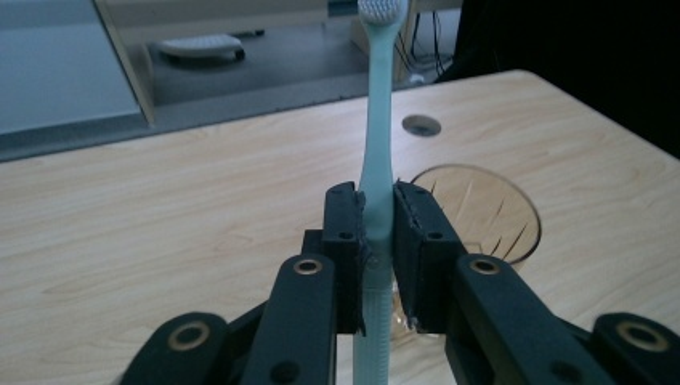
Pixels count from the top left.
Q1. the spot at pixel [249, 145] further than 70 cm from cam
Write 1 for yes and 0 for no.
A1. 0

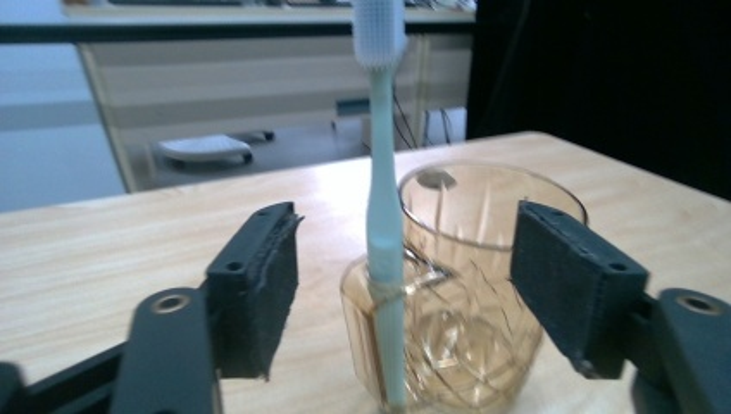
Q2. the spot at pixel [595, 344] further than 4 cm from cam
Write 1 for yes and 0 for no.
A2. 1

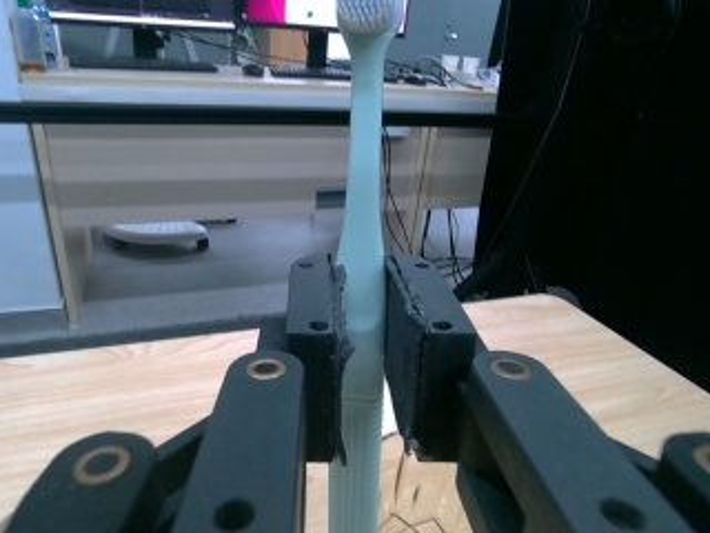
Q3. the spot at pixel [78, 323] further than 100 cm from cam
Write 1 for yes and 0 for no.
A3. 1

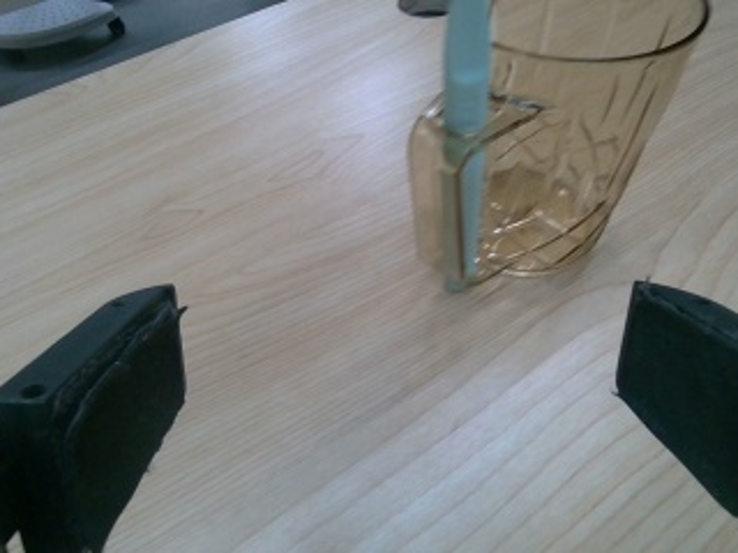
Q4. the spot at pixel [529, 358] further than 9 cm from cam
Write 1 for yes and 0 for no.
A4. 1

